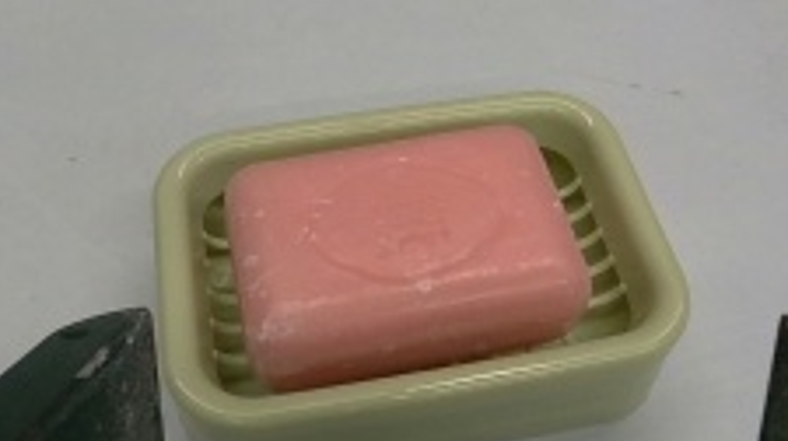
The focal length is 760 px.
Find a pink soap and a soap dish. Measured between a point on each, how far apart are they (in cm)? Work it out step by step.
Pink soap: at (404, 243), depth: about 16.6 cm
Soap dish: at (267, 439), depth: about 16.4 cm
Offset in the image plane: about 5.2 cm
Depth offset = 16.6 - 16.4 = 0.2 cm
Total distance = sqrt(offset in the image plane^2 + depth offset^2) = sqrt(5.2^2 + 0.2^2) = 5.2 cm
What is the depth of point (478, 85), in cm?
25.3
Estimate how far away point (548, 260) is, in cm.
16.7
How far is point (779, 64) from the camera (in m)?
0.262
